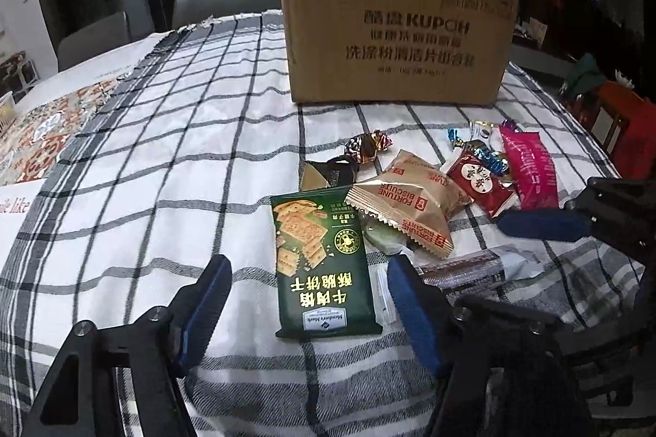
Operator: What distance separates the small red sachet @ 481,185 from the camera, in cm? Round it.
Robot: Roughly 17cm.
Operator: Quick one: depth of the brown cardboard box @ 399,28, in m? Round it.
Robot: It's about 0.20m away.
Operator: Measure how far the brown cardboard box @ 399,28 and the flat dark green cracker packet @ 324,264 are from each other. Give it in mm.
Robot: Estimated: 202mm.
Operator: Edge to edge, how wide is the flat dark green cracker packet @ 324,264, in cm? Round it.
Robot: Looks like 5cm.
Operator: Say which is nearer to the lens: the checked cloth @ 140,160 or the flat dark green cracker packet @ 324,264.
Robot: The flat dark green cracker packet, I think.
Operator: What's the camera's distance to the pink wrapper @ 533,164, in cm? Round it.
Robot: Somewhere near 16cm.
